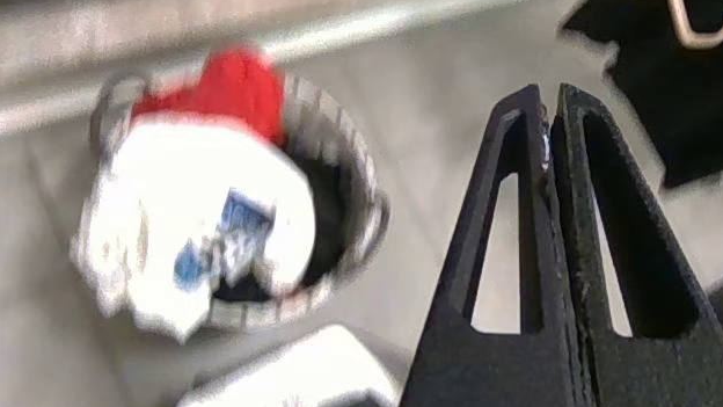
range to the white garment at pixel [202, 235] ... 97.2 cm.
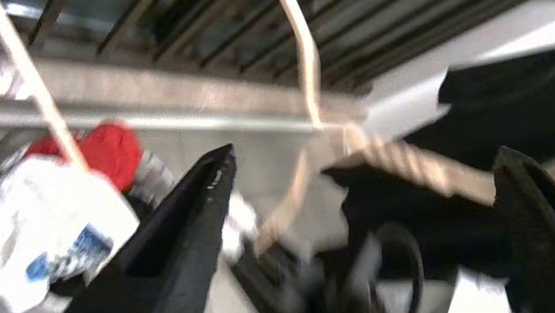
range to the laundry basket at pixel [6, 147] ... 85.5 cm.
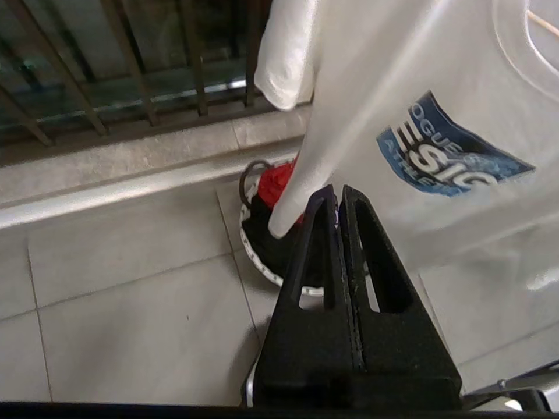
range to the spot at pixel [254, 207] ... 103.1 cm.
